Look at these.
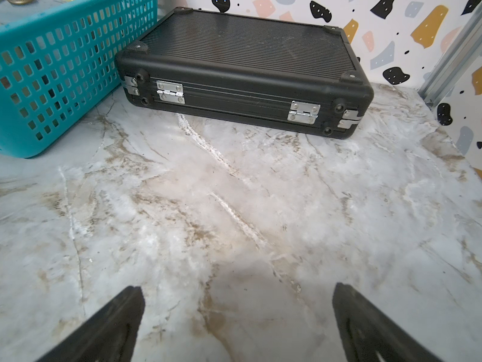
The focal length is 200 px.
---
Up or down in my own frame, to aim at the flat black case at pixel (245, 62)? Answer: up
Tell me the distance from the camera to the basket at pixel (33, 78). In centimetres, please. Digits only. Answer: 17.8
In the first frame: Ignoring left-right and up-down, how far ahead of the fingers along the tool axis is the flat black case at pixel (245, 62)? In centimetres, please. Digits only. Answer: 20.8
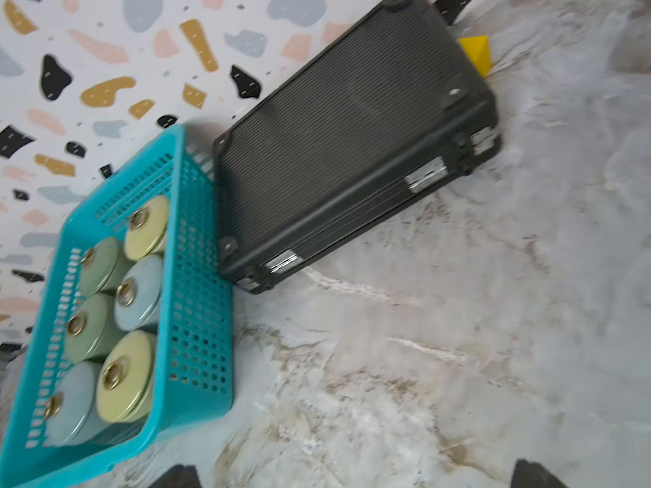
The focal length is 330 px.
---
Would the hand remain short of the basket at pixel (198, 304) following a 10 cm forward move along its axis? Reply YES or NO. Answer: YES
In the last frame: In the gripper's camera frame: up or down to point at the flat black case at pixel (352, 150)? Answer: up
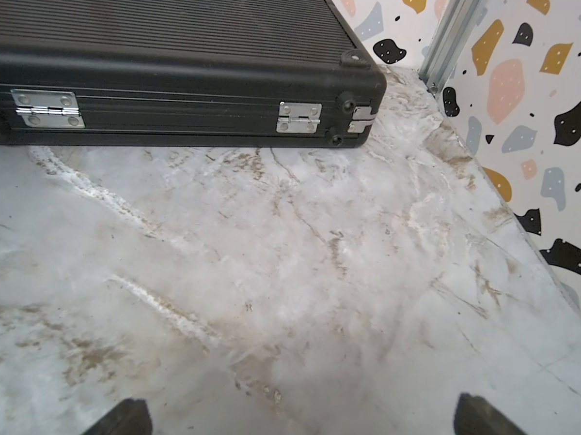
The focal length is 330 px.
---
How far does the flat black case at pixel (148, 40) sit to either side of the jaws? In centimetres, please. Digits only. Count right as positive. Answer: -10.5
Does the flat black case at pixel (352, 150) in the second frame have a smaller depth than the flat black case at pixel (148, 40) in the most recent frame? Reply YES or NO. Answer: NO
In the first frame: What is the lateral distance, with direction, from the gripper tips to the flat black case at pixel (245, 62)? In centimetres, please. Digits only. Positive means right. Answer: 0.5
